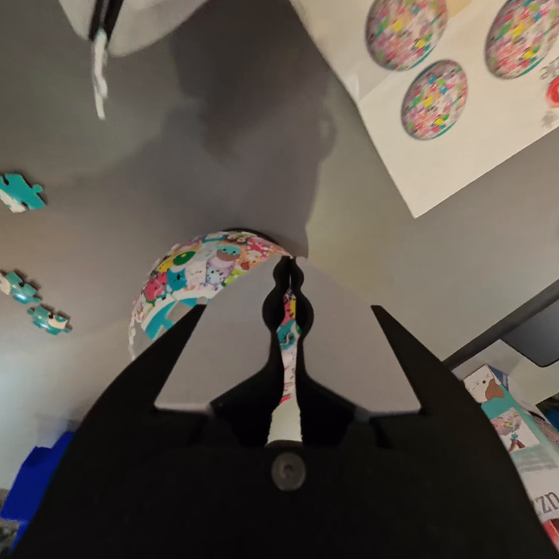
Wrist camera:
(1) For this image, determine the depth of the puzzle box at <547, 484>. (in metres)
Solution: ~0.229 m
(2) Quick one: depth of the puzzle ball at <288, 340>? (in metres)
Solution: ~0.154 m
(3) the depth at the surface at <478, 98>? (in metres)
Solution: ~0.183 m
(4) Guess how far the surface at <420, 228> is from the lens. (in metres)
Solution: ~0.234 m
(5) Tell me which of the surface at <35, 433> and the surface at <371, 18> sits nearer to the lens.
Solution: the surface at <371, 18>
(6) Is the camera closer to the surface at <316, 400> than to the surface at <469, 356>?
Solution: yes
